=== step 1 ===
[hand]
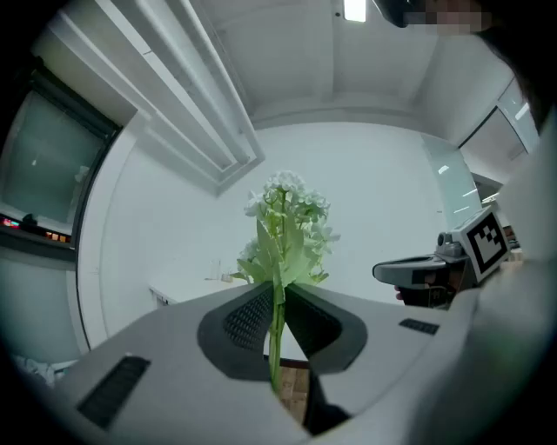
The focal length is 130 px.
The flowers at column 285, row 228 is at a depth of 12.2 cm.
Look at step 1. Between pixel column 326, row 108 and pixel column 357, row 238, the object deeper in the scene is pixel column 326, row 108.
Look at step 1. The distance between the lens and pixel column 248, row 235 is 115.0 cm.
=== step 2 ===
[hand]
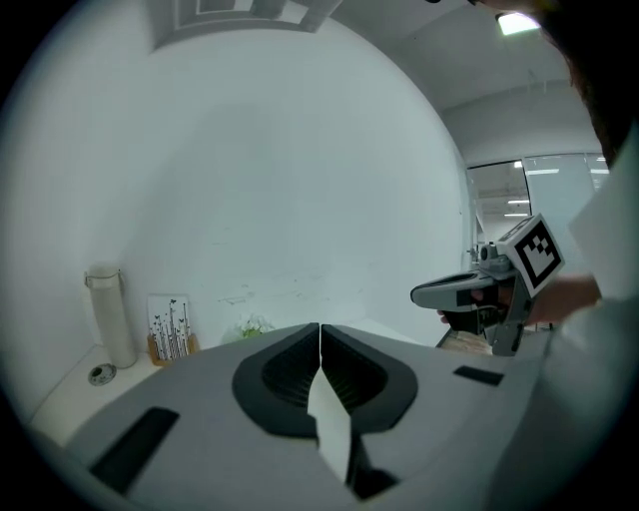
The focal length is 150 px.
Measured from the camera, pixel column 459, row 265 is 119.6 cm away.
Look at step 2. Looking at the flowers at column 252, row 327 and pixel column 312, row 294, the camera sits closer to the flowers at column 252, row 327.
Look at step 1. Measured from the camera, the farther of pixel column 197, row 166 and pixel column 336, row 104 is pixel column 336, row 104.
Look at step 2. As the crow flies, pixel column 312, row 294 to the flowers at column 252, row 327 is 16.2 cm.
